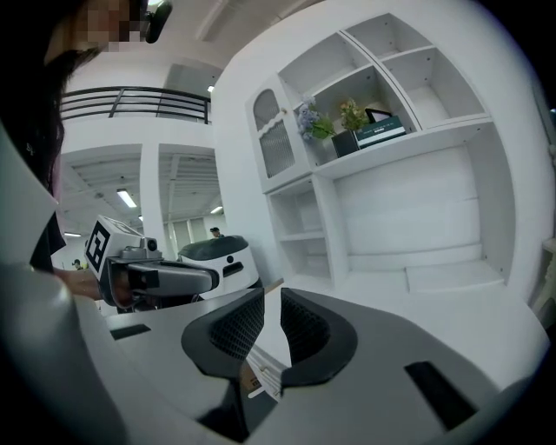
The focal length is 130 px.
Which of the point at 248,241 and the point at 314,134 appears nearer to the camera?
the point at 314,134

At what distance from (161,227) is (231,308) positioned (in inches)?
65.07

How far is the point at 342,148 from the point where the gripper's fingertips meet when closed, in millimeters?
550

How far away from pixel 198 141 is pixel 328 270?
84.96 inches

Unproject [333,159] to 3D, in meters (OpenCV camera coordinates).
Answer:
(0.300, -0.333, 0.635)

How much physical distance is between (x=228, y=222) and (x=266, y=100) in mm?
1415

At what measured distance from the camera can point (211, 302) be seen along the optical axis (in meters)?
0.08

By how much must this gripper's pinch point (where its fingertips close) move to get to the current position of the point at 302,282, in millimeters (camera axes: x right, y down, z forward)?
(141, 269, 539)

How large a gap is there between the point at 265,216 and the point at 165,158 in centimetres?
220.7

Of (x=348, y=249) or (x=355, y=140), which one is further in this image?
(x=348, y=249)

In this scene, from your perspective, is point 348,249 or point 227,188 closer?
point 348,249

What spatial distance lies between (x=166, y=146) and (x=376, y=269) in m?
2.37

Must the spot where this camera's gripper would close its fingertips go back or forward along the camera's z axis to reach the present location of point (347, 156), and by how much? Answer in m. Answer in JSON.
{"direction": "forward", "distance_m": 0.283}

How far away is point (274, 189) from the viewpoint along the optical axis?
2.133ft

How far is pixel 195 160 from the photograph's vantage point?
2129 millimetres

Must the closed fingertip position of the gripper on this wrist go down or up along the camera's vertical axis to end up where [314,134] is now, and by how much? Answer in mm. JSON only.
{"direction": "up", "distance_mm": 411}

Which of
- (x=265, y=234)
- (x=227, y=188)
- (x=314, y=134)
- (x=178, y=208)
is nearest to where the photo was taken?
(x=314, y=134)

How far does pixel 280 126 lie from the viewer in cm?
54.5

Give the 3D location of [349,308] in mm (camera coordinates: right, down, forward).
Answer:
(45, 54, 67)

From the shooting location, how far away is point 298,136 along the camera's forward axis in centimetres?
48.9

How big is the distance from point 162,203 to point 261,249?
4.21m

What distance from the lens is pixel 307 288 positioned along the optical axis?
591mm

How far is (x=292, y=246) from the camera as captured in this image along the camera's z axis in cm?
75.1

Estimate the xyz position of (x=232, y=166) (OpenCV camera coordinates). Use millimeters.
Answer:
(-514, -634, 1401)

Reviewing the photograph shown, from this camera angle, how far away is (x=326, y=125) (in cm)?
42.4

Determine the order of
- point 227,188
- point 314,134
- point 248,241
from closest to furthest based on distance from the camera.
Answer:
point 314,134, point 248,241, point 227,188

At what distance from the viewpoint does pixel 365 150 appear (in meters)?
0.35
